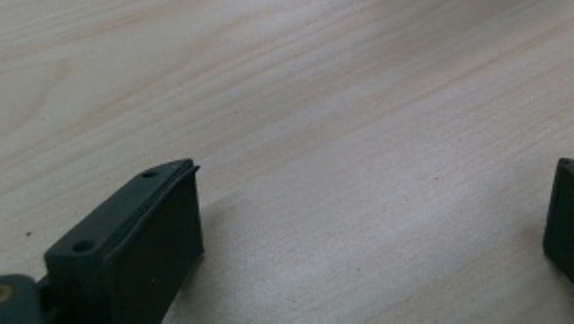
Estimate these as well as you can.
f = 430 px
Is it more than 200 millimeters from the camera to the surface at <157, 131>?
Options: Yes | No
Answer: No
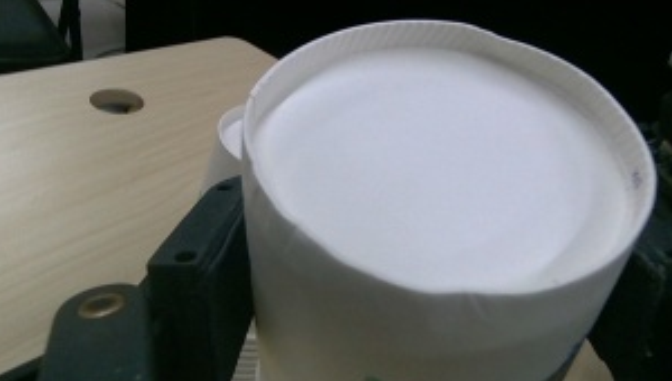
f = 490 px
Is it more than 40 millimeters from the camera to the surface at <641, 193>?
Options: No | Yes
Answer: Yes
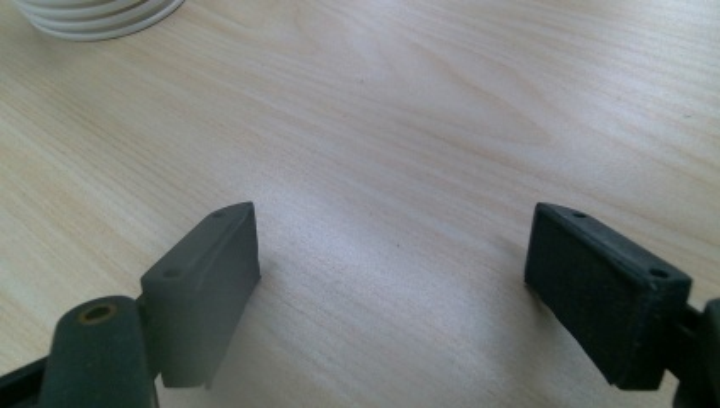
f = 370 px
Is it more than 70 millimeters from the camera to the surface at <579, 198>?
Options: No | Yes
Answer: Yes
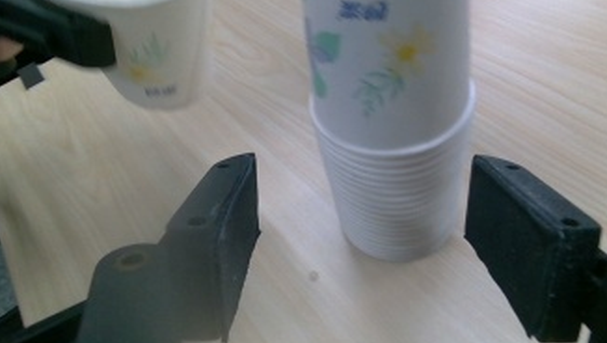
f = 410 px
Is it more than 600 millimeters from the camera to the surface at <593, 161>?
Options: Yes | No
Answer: No
